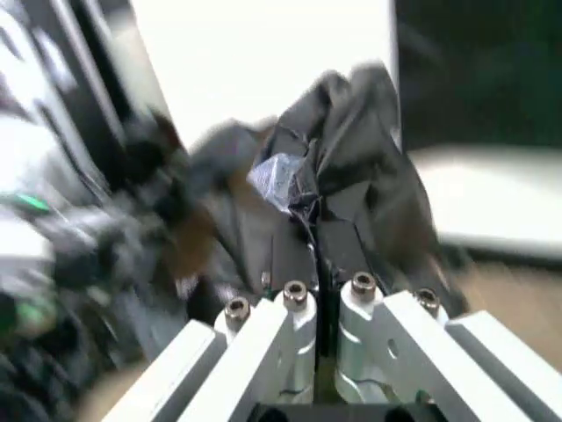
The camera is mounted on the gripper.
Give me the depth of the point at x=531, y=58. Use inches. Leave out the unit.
15.1

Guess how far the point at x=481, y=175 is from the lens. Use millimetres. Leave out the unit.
517

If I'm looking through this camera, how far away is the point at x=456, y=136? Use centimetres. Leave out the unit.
47.5

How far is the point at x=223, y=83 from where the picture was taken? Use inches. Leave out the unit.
27.9

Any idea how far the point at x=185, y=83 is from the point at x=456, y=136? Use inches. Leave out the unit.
25.4

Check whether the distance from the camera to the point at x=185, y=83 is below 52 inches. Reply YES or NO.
YES

